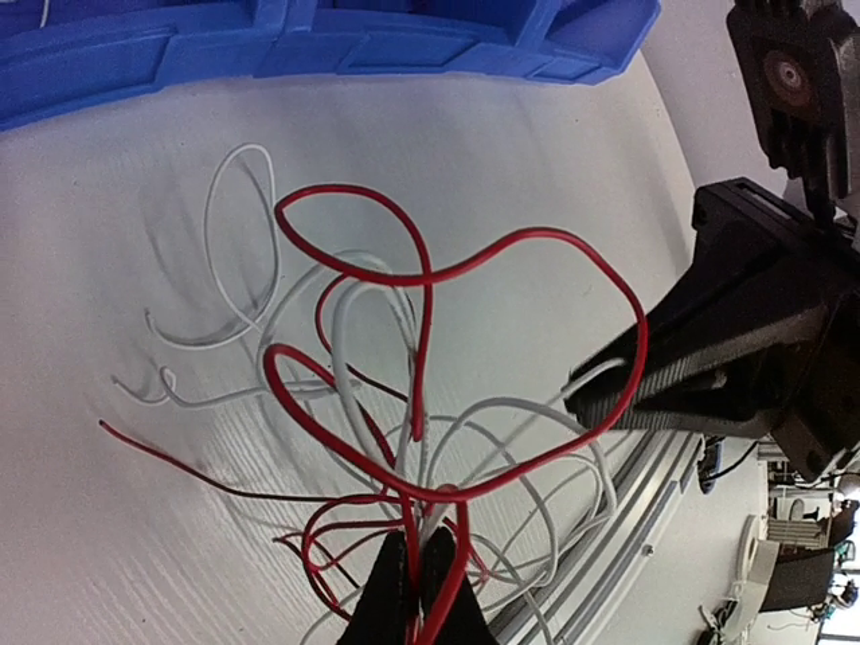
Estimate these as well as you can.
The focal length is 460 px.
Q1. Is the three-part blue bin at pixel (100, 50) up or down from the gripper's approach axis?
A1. Up

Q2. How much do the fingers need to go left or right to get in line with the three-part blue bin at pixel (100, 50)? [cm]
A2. Left 9.9 cm

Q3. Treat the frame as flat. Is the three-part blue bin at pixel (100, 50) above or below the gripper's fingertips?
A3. Above

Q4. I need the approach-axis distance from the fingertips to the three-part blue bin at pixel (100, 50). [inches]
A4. 2.6 in

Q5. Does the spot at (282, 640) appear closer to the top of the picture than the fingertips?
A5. No

